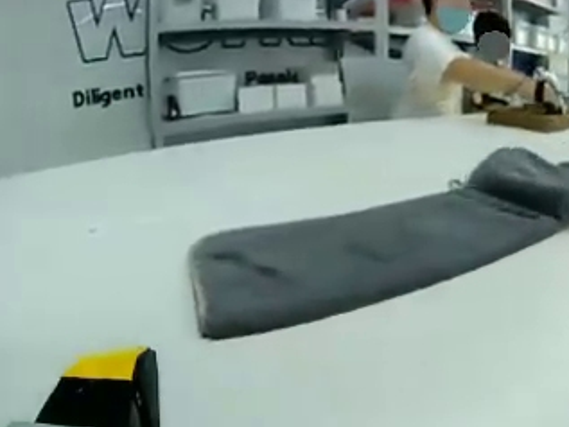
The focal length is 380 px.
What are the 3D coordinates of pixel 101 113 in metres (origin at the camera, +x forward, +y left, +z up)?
(2.384, 1.314, 0.647)

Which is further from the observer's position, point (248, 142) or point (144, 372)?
point (248, 142)

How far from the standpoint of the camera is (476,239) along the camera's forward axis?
1.106ft

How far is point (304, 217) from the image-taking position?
464 millimetres

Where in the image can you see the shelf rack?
(268,26)

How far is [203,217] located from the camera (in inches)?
19.18

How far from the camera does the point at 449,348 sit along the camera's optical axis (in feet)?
0.710

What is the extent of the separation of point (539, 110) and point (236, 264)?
1.221 m

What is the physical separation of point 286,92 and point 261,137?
152.3 centimetres

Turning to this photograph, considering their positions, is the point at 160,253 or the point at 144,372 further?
the point at 160,253

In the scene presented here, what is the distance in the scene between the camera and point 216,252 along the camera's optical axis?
0.364 metres

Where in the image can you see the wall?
(43, 26)

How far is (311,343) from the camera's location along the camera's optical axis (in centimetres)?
24.4

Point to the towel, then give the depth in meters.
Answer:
(383,250), 0.343 meters

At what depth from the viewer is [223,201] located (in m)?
0.544

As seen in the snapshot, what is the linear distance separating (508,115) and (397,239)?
1.036 meters

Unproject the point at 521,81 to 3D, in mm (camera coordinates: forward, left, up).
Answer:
(1046, -784, 448)

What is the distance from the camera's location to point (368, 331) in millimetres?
249

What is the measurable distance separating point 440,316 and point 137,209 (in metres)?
0.450

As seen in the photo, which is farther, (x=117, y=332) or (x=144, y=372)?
(x=117, y=332)
